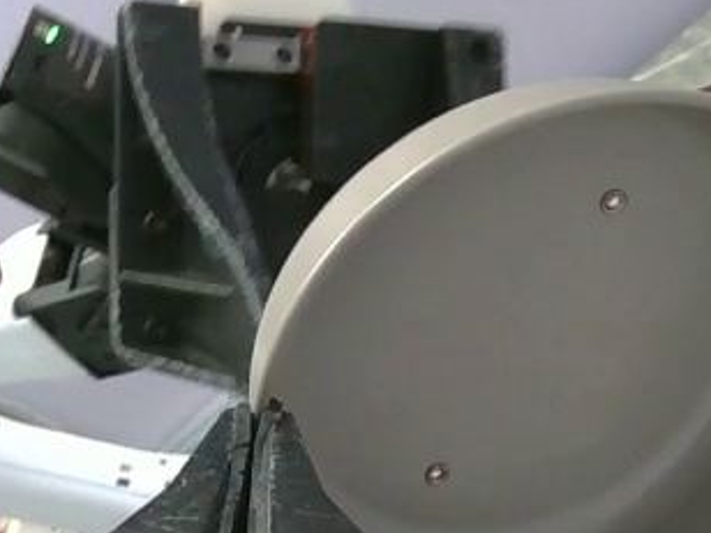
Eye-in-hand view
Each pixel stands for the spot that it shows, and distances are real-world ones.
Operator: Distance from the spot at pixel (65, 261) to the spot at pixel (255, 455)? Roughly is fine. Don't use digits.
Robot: Thirty-one centimetres
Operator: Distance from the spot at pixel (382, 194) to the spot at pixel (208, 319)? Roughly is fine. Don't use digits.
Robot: Twelve centimetres
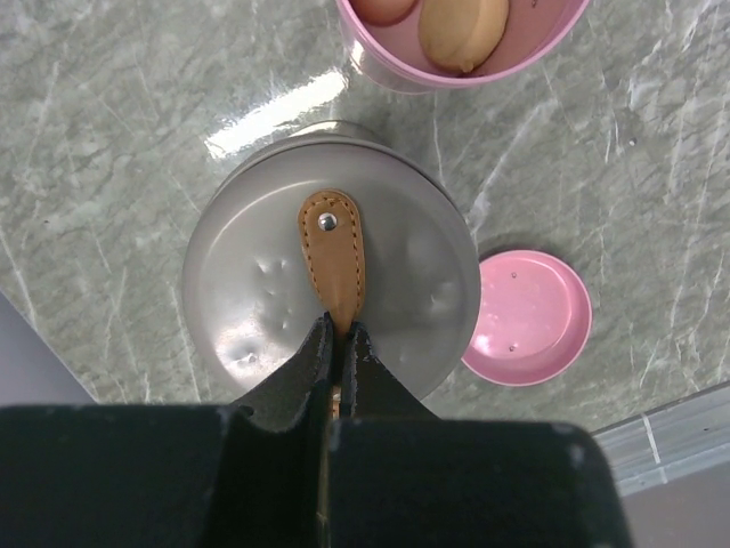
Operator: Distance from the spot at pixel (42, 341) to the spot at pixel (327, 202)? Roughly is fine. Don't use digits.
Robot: Thirty-nine centimetres
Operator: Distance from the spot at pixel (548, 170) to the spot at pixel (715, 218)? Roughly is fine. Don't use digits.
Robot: Fifteen centimetres
